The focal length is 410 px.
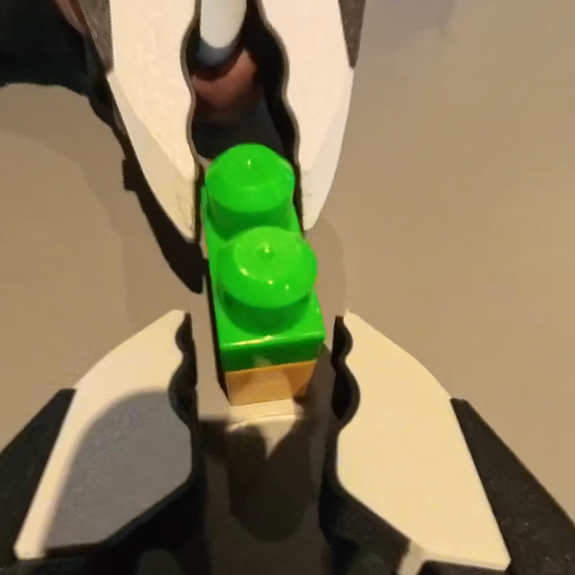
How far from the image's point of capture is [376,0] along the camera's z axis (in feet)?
1.106

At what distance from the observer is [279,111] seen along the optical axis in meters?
0.153

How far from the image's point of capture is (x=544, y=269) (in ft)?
0.690

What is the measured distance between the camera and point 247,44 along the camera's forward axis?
188 mm

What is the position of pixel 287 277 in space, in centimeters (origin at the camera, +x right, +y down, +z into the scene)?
(0.0, -0.2, 10.5)

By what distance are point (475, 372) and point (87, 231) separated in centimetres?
19.4

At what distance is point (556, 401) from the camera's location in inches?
6.79

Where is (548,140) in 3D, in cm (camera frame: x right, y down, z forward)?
(15.1, -8.2, 26.2)

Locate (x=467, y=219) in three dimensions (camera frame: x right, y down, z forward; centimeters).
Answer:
(9.2, -3.2, 22.5)

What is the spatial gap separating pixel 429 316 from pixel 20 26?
27.2 centimetres

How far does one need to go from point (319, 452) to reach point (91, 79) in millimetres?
256

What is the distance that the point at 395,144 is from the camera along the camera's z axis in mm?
253

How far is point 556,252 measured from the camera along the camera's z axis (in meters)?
0.217

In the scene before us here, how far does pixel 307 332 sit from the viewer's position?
113 millimetres

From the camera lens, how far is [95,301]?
18.2 centimetres
